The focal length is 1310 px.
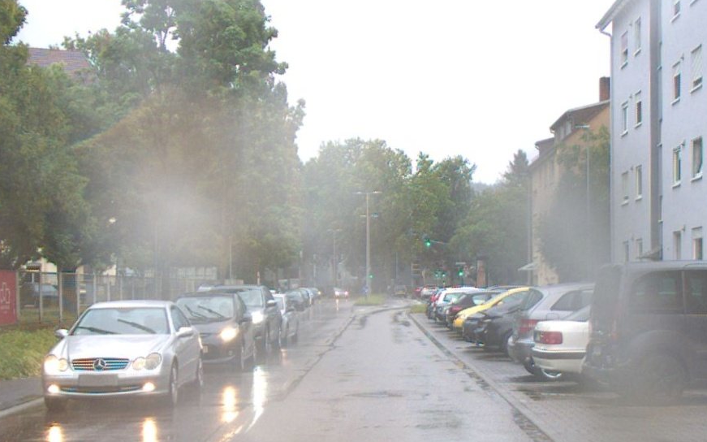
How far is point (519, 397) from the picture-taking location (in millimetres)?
17205

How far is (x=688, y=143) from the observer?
43.6m

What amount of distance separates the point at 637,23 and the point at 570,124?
85.2 ft

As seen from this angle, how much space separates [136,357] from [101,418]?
2.84ft

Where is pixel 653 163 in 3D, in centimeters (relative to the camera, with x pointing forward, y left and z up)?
(4971, -1131, 205)

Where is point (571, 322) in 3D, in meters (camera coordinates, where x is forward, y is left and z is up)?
(19.30, -3.22, -1.42)

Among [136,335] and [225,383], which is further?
[225,383]

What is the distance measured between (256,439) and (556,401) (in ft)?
15.3

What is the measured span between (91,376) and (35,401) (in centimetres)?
121

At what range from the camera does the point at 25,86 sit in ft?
120

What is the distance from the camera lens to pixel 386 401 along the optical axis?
16.7 meters

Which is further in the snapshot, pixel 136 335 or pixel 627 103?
pixel 627 103

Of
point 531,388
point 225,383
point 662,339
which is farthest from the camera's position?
point 225,383

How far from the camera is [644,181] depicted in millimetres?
50758

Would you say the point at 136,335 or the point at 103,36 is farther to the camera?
the point at 103,36

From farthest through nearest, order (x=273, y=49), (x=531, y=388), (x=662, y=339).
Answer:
(x=273, y=49) → (x=531, y=388) → (x=662, y=339)

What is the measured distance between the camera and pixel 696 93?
141 ft

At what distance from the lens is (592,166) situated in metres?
63.5

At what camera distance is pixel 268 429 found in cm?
1342

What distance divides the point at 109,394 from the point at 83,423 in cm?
52

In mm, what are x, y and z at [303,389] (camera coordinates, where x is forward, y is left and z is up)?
(18642, 718, -2291)

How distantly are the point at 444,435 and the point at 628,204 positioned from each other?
42524 mm

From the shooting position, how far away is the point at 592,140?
6391 centimetres
